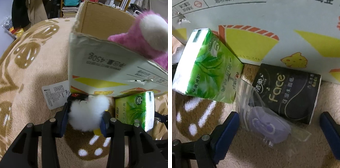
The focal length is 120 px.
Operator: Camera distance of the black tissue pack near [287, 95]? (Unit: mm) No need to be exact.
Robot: roughly 101 millimetres
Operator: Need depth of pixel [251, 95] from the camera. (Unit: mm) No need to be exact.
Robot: roughly 112 millimetres
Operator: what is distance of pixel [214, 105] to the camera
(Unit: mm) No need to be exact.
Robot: roughly 149 millimetres
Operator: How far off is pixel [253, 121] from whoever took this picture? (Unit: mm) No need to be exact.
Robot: roughly 103 millimetres
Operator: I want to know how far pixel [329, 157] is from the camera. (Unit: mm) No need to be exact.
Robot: roughly 88 millimetres
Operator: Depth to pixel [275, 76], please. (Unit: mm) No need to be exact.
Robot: roughly 111 millimetres
